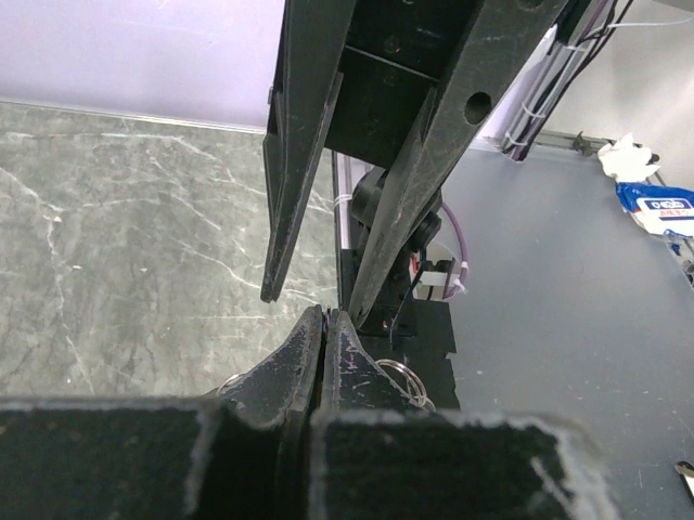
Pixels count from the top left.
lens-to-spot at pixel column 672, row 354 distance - 22.3 inches
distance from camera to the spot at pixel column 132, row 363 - 17.3 inches
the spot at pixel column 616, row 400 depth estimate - 20.1 inches
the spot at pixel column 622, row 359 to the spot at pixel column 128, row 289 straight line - 22.1 inches
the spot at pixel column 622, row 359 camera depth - 21.5 inches
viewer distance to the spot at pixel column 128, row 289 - 19.1 inches
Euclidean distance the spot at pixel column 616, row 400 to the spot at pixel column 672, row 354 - 4.9 inches
